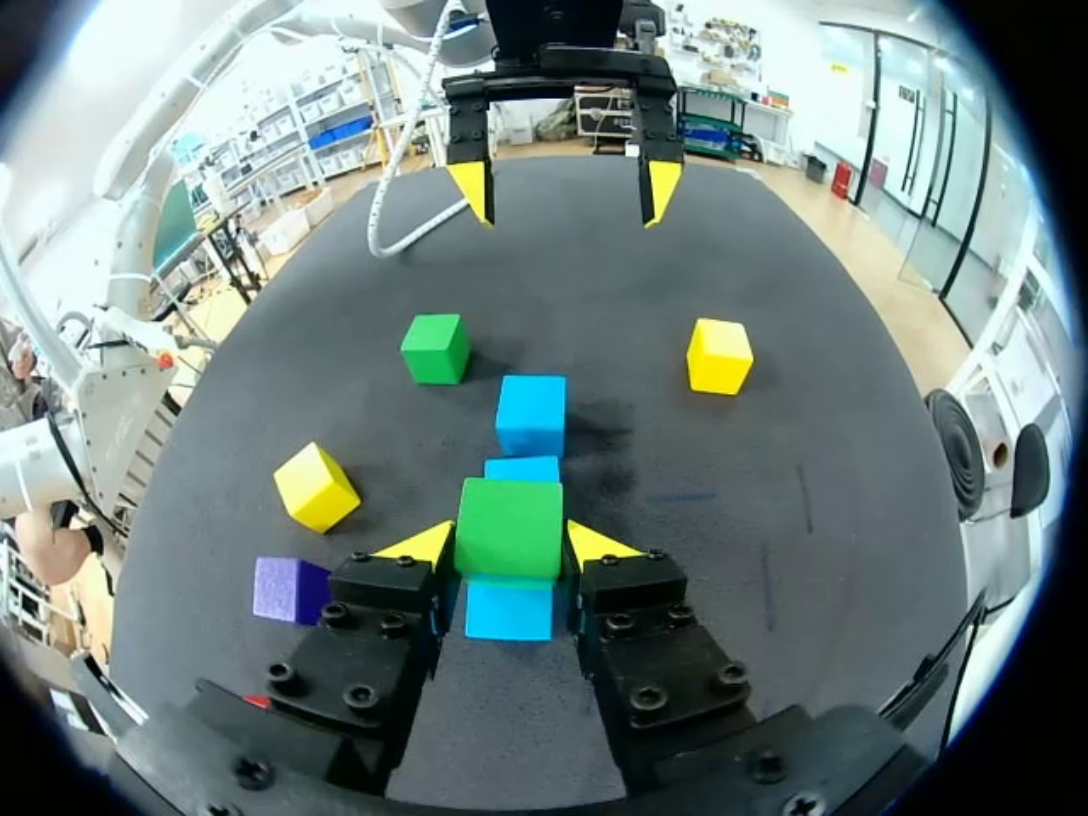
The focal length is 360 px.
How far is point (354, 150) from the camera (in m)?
3.252
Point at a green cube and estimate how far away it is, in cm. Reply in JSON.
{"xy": [507, 519], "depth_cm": 10.0}
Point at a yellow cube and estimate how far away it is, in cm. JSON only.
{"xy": [318, 493], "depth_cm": 14.5}
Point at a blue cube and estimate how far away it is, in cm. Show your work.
Position in the image: (531, 420)
Endpoints: (497, 416), (565, 416)
Apparent span = 565 − 497 = 68 px
True span ≈ 3.0 cm
Distance from the camera = focal length × true span ÷ apparent span = 360 × 3.0 ÷ 68 = 15.9 cm
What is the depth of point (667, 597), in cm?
6.8
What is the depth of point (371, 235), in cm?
25.2
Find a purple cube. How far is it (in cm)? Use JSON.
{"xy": [289, 585], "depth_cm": 11.5}
